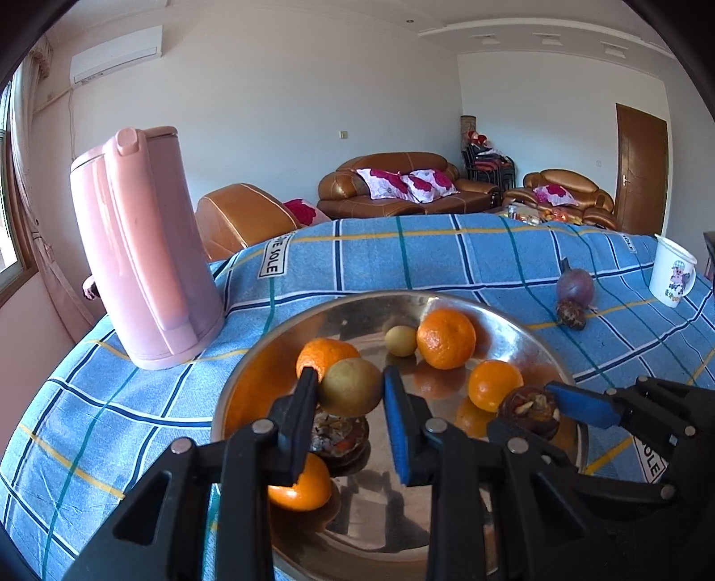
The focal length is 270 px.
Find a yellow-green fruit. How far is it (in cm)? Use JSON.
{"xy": [351, 388], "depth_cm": 10.6}
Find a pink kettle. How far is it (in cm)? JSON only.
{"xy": [130, 192], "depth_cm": 11.8}
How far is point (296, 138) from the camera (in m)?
2.168
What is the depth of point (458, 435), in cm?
7.3
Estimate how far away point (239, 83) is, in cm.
161.5
